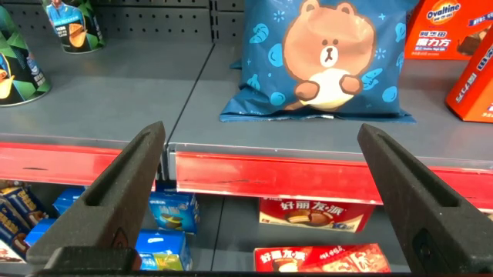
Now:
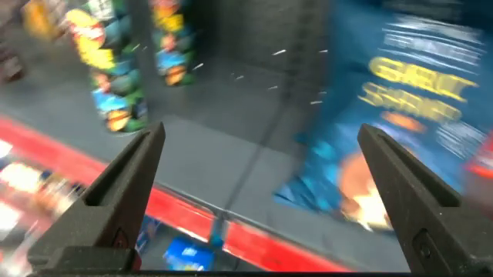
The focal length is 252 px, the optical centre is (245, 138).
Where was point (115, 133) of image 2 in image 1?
[4, 105]
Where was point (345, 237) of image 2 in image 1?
[310, 131]
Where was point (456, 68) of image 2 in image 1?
out of view
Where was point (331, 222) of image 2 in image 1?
[292, 123]
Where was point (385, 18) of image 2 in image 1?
out of view
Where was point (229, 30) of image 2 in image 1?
out of view
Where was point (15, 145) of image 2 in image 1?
out of view
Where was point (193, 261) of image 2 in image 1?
[162, 249]
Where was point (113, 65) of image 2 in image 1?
out of view
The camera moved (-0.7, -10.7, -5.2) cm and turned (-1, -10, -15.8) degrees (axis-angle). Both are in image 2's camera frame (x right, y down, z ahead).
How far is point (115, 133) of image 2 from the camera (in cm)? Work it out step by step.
In image 1: (4, 105)
Lens distortion: small
With the camera's turn undone = (4, 105) rotated by (1, 10, 15.8) degrees = (91, 54)
Parallax in y = 54 - 133 = -79 px
Pixels from centre = 54 - 138 = -84 px
Depth = (focal length * move down - pixels from centre * move ahead) / parallax = (252 * (-10.7) - (-84) * (-5.2)) / (-79) = (-2696.4 - 436.8) / (-79) = -3133.2 / (-79) = 39.7 cm
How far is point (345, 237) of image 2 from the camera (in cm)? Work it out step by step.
In image 1: (310, 131)
Lens distortion: small
With the camera's turn undone = (310, 131) rotated by (1, 10, 15.8) degrees = (359, 151)
Parallax in y = 151 - 237 = -86 px
Pixels from centre = 151 - 138 = 13 px
Depth = (focal length * move down - pixels from centre * move ahead) / parallax = (252 * (-10.7) - 13 * (-5.2)) / (-86) = (-2696.4 - (-67.6)) / (-86) = -2628.8 / (-86) = 30.6 cm
